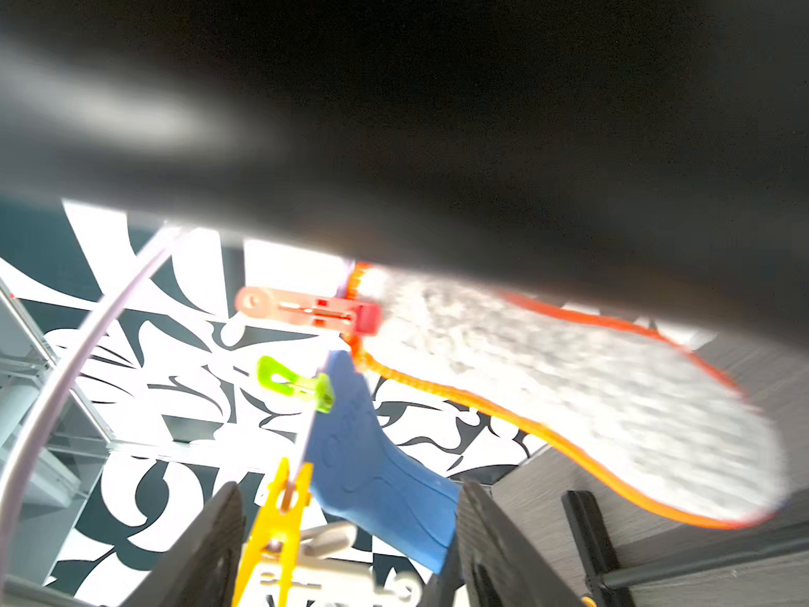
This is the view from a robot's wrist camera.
Prompt: How do I reposition the tool tip sideways and up or down so it's aimed at the yellow peg @ (x=280, y=516), in cm? Digits only. Positive means right and down.
Response: -2.3, 1.2

